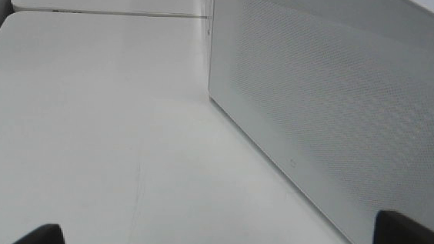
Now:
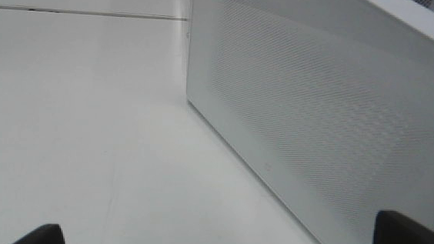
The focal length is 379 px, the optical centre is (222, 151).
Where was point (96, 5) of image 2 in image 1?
[117, 5]
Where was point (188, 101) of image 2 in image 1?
[211, 98]
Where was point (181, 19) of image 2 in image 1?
[202, 17]
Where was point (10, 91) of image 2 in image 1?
[37, 93]
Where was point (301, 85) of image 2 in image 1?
[327, 80]
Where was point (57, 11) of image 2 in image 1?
[79, 13]
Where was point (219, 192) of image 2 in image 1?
[244, 190]
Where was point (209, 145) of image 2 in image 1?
[233, 142]
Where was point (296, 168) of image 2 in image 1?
[322, 164]
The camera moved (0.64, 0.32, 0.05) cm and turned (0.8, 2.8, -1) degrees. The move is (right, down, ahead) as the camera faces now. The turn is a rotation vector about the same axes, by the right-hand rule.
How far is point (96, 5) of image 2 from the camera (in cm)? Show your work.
In image 1: (117, 5)
Lens distortion: small
Without the rotation = (117, 5) rotated by (-0.8, -2.8, 1) degrees = (100, 7)
Disparity in x = 100 - 96 = 4 px, too small to triangulate
Estimated depth ≈ 65.2 cm
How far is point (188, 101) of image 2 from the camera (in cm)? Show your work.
In image 1: (211, 98)
Lens distortion: small
Without the rotation = (211, 98) rotated by (-0.8, -2.8, 1) degrees = (193, 103)
Disparity in x = 193 - 188 = 5 px, too small to triangulate
Estimated depth ≈ 50.5 cm
